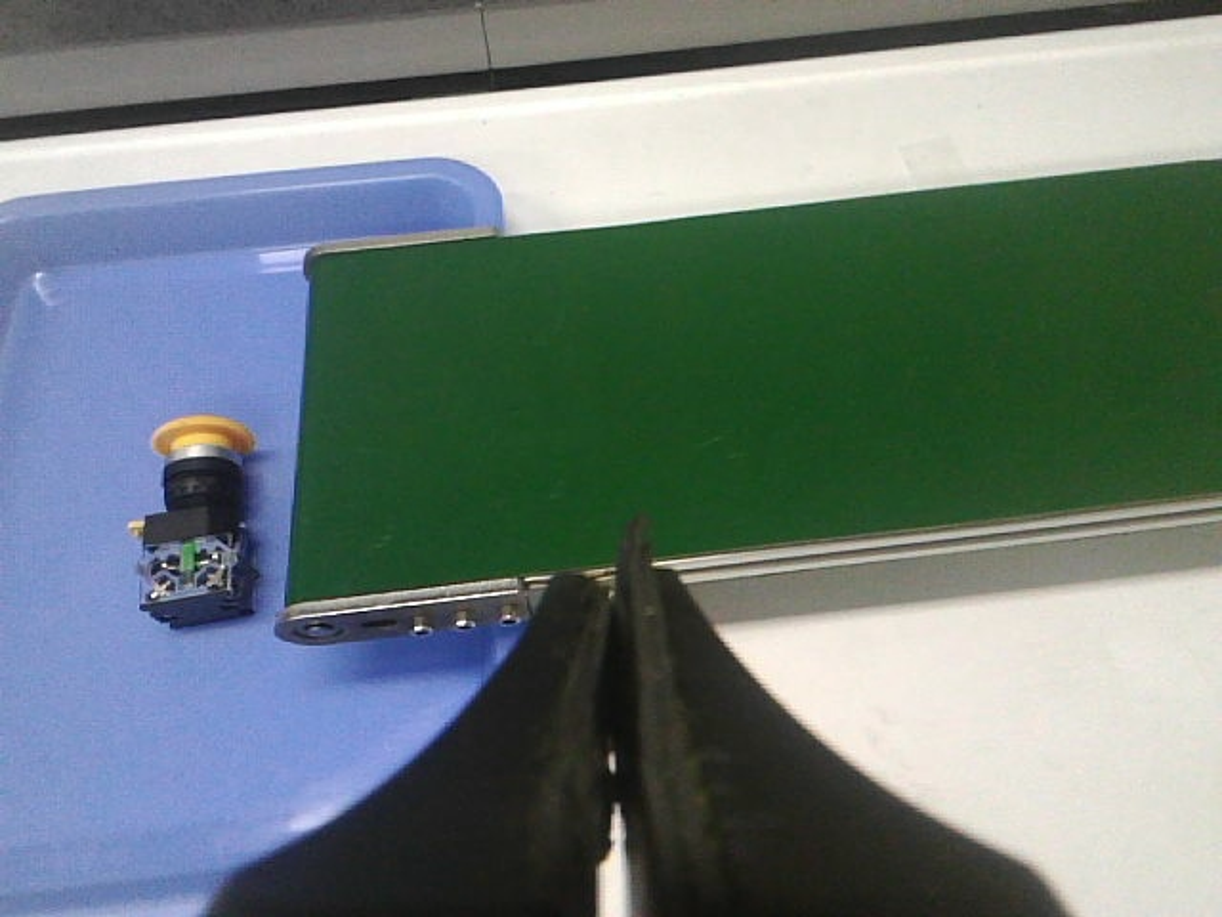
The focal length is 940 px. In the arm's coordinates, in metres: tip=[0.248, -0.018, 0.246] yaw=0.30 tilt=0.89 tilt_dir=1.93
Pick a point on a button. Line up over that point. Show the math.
Button: at (193, 522)
Going straight down, the gripper lands at: (628, 874)
Gap right in the image ≈ -0.164 m
Gap up in the image ≈ 0.115 m
Image right, in the arm's axes = (cos(yaw), sin(yaw)) = (cos(0.30), sin(0.30)) = (0.955, 0.296)
Image up, in the arm's axes = (-sin(yaw), cos(yaw)) = (-0.296, 0.955)
Move = gap right * image right + gap up * image up = -0.164 * (0.955, 0.296) + 0.115 * (-0.296, 0.955) = (-0.191, 0.061) m
Goal = tip + move = (0.248, -0.018) + (-0.191, 0.061) = (0.057, 0.043) m
Distance to move = sqrt((-0.191)^2 + 0.061^2) = 0.201 m
Lined up before moving (within 0.02 m)? 0.201 >= 0.02, so no
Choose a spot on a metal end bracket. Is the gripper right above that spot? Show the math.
Metal end bracket: at (405, 616)
Going straight down, the gripper lands at: (628, 874)
Gap right in the image ≈ -0.071 m
Gap up in the image ≈ 0.068 m
Image right, in the arm's axes = (cos(yaw), sin(yaw)) = (cos(0.30), sin(0.30)) = (0.955, 0.296)
Image up, in the arm's axes = (-sin(yaw), cos(yaw)) = (-0.296, 0.955)
Move = gap right * image right + gap up * image up = -0.071 * (0.955, 0.296) + 0.068 * (-0.296, 0.955) = (-0.088, 0.044) m
Goal = tip + move = (0.248, -0.018) + (-0.088, 0.044) = (0.160, 0.026) m
Distance to move = sqrt((-0.088)^2 + 0.044^2) = 0.098 m
Lined up (within 0.02 m)? 0.098 >= 0.02, so no
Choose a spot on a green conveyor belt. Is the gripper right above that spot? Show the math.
Green conveyor belt: at (764, 365)
Going straight down, the gripper lands at: (628, 874)
Gap right in the image ≈ 0.048 m
Gap up in the image ≈ 0.160 m
Image right, in the arm's axes = (cos(yaw), sin(yaw)) = (cos(0.30), sin(0.30)) = (0.955, 0.296)
Image up, in the arm's axes = (-sin(yaw), cos(yaw)) = (-0.296, 0.955)
Move = gap right * image right + gap up * image up = 0.048 * (0.955, 0.296) + 0.160 * (-0.296, 0.955) = (-0.002, 0.167) m
Goal = tip + move = (0.248, -0.018) + (-0.002, 0.167) = (0.246, 0.149) m
Distance to move = sqrt((-0.002)^2 + 0.167^2) = 0.167 m
Lined up (within 0.02 m)? 0.167 >= 0.02, so no
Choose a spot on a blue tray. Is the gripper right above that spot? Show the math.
Blue tray: at (115, 308)
Going straight down, the gripper lands at: (628, 874)
Gap right in the image ≈ -0.245 m
Gap up in the image ≈ 0.238 m
Image right, in the arm's axes = (cos(yaw), sin(yaw)) = (cos(0.30), sin(0.30)) = (0.955, 0.296)
Image up, in the arm's axes = (-sin(yaw), cos(yaw)) = (-0.296, 0.955)
Move = gap right * image right + gap up * image up = -0.245 * (0.955, 0.296) + 0.238 * (-0.296, 0.955) = (-0.304, 0.155) m
Goal = tip + move = (0.248, -0.018) + (-0.304, 0.155) = (-0.056, 0.137) m
Distance to move = sqrt((-0.304)^2 + 0.155^2) = 0.341 m
Lined up (within 0.02 m)? 0.341 >= 0.02, so no
